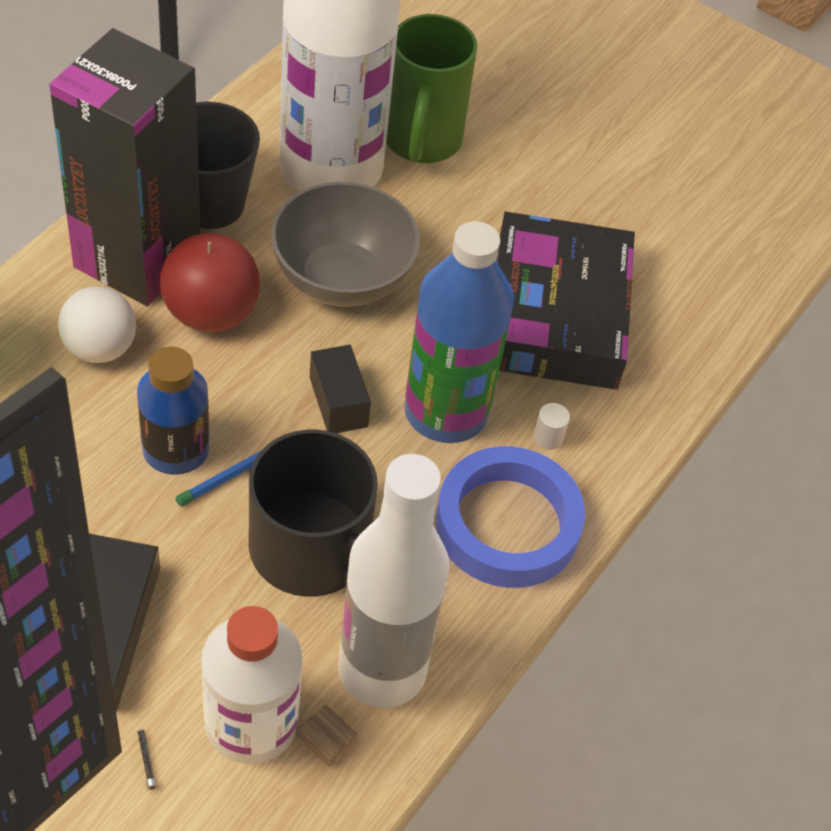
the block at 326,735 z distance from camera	39.2 in
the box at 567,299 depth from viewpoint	47.2 in
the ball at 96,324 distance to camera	44.4 in
